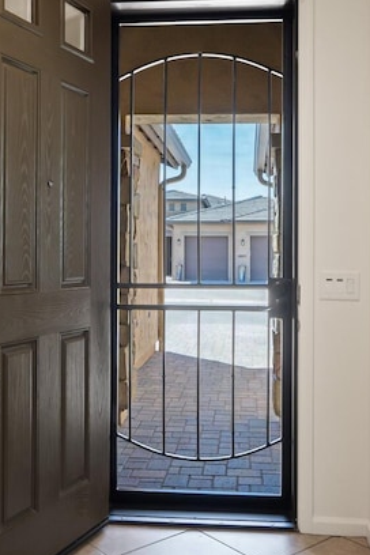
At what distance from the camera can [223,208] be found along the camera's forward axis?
3.23m

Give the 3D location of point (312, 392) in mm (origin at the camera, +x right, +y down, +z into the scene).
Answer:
(546, 482, 3009)

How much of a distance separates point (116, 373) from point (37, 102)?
4.65 feet

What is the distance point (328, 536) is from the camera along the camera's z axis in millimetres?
3038

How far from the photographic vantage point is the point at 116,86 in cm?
323

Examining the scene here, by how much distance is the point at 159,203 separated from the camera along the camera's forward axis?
3.27 m

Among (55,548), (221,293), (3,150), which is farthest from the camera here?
(221,293)

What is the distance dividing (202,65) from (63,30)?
81 centimetres

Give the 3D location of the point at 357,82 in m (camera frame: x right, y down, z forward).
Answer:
(0.74, -0.85, 2.88)

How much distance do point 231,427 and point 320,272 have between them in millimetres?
907

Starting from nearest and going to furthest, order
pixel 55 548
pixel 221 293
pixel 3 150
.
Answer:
pixel 3 150, pixel 55 548, pixel 221 293

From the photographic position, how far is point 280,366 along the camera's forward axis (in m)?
3.27

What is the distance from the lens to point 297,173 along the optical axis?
3.01m

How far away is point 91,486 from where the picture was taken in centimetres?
299

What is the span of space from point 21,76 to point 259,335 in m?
1.65

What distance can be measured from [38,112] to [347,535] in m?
2.17

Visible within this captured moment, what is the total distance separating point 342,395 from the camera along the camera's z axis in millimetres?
3004

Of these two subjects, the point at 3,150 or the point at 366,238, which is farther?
the point at 366,238

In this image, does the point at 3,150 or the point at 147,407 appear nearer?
the point at 3,150

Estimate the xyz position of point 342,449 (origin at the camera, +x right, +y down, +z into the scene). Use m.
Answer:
(0.67, 0.72, 3.02)

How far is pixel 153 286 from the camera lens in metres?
3.29

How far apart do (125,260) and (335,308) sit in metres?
1.01

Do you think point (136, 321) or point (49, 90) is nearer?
point (49, 90)
